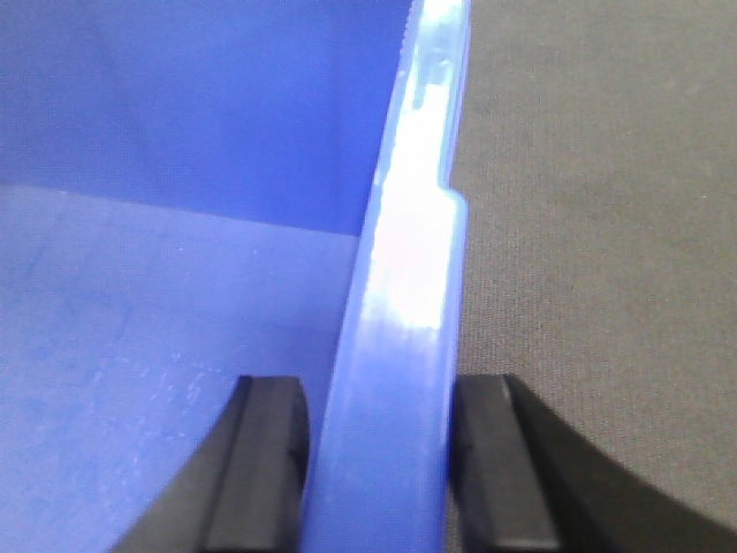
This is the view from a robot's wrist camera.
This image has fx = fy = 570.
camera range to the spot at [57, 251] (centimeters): 32.8
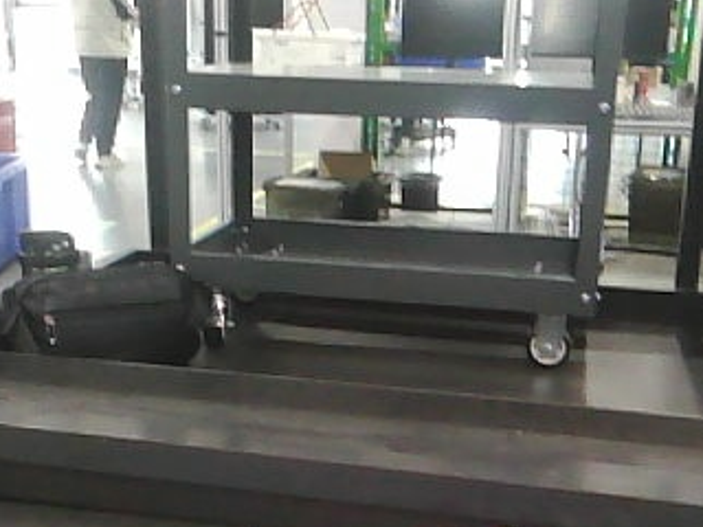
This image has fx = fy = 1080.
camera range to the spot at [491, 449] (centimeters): 114.4
